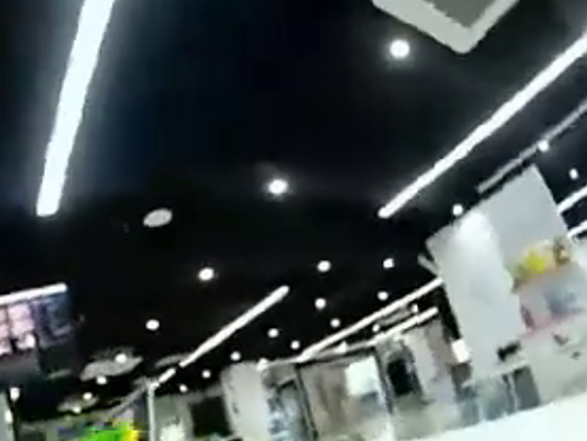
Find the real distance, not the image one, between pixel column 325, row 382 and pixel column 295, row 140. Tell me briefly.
About 325cm.

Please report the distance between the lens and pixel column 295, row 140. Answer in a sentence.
It's roughly 351cm from the lens.

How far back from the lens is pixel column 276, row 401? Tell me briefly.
Looks like 531cm.

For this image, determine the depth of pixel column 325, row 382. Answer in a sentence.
It's roughly 541cm from the lens.

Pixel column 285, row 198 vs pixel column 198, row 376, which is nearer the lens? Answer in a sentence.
That would be pixel column 285, row 198.

